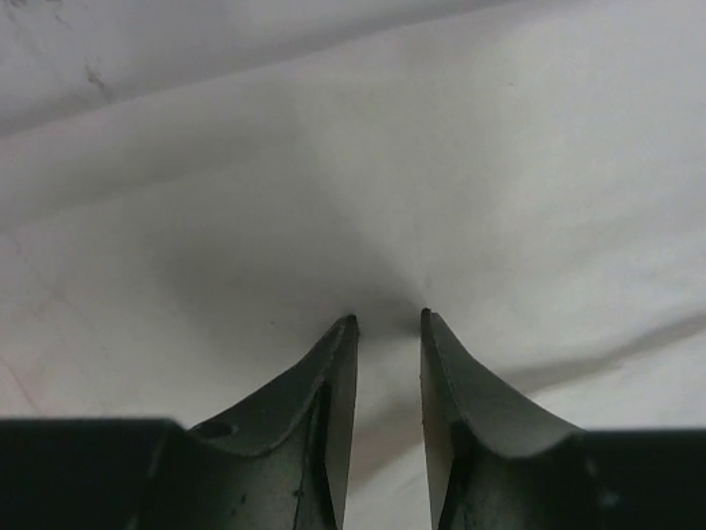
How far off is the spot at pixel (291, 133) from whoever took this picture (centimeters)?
Its depth is about 12.6 centimetres.
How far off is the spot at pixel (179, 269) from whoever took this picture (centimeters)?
Its depth is about 13.7 centimetres.
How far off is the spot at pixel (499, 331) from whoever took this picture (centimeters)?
Its depth is about 16.1 centimetres.
